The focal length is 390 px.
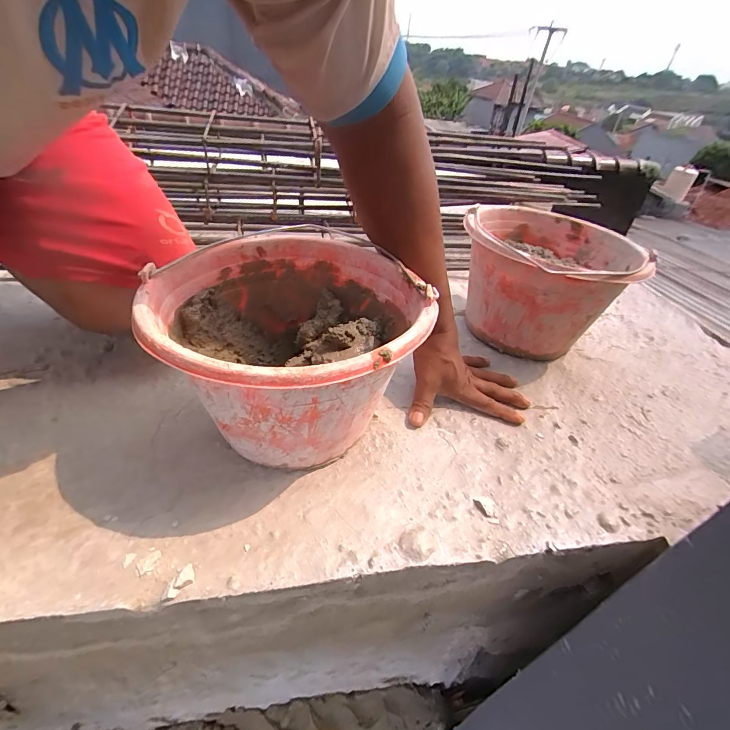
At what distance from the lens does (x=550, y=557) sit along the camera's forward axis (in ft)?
1.115

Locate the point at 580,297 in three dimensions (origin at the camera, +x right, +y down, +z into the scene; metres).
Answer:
(0.264, -0.082, 0.476)

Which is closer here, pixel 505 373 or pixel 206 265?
pixel 206 265

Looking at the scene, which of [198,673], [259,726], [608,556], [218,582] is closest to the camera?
[218,582]

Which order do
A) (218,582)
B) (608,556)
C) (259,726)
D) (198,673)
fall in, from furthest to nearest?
(259,726), (198,673), (608,556), (218,582)

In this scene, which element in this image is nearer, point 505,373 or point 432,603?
point 432,603

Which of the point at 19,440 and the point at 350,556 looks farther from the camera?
the point at 19,440

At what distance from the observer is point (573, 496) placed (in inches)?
15.27

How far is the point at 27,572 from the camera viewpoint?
0.297 m

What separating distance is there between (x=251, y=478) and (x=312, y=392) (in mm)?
147

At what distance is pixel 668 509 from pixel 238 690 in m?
0.531

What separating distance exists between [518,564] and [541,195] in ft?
2.840

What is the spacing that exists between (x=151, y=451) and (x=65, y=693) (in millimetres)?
262

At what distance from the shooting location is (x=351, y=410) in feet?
1.101

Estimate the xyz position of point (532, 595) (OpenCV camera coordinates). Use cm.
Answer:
(17.2, 23.6, 39.9)

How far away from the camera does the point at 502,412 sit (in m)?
0.465

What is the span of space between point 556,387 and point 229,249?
45.5 centimetres

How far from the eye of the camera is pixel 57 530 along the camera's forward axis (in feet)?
1.065

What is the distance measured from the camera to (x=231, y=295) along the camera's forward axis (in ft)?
1.446

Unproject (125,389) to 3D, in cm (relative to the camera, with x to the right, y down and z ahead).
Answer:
(-28.7, 2.9, 46.6)

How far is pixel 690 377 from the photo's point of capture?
601mm

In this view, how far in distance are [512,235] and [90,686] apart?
0.826 meters

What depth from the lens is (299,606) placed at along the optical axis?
0.329 metres
